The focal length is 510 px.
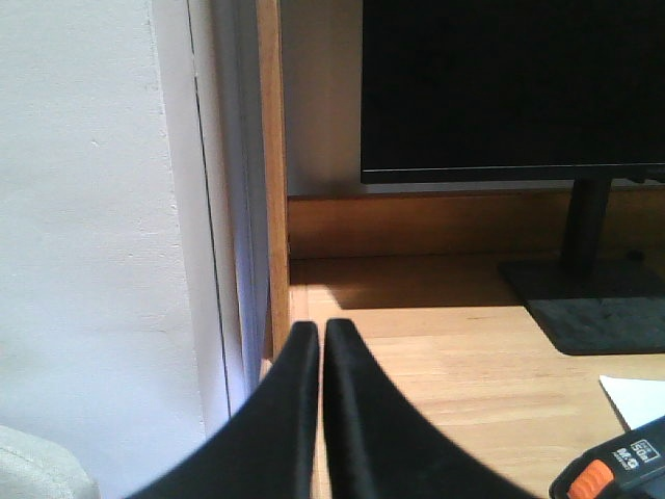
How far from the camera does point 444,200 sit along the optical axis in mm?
642

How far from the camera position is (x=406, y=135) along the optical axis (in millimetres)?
460

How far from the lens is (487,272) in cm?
62.2

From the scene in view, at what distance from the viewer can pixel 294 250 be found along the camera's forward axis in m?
0.671

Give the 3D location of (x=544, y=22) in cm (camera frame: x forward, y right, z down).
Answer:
(42.5, 18.5, -16.9)

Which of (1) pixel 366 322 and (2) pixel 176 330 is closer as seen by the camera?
(2) pixel 176 330

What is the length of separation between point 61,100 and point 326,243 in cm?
38.1

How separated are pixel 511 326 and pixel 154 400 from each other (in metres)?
0.349

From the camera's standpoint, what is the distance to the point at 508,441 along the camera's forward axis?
0.373m

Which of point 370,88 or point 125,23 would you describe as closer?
point 125,23

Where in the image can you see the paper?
(636, 397)

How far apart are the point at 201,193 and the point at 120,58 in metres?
0.147

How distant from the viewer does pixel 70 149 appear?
1.203 feet

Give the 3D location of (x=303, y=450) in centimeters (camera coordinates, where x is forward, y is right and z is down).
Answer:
(7.1, -0.2, 3.1)

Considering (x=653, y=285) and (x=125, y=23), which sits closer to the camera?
(x=125, y=23)

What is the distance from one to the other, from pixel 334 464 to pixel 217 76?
18.60 inches

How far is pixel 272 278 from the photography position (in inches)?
16.17

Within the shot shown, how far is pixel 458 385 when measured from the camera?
434 mm
